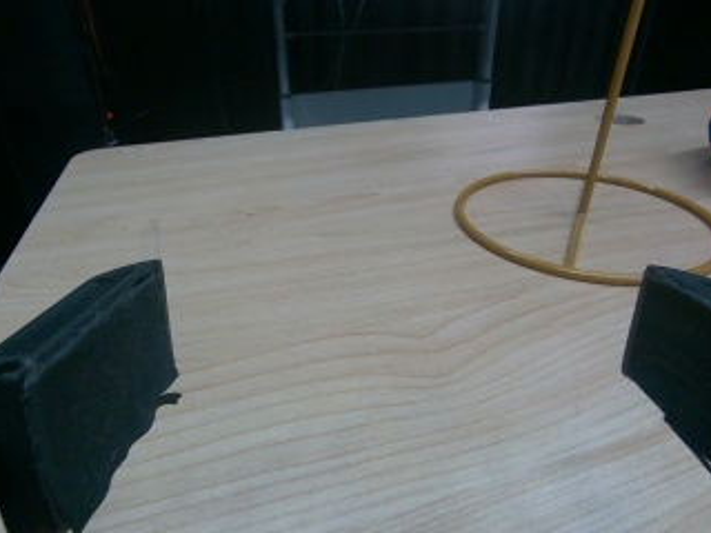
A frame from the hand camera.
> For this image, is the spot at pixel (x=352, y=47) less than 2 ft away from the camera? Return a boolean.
False
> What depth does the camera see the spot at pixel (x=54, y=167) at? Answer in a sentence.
The z-distance from the camera to the spot at pixel (x=54, y=167) is 4.2 ft.
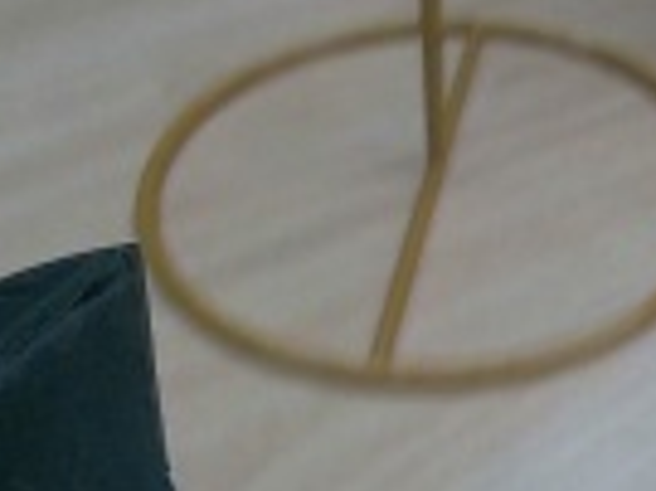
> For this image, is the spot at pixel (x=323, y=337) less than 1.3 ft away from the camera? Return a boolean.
True
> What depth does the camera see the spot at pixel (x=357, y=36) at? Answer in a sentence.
The z-distance from the camera to the spot at pixel (x=357, y=36) is 1.2 ft.
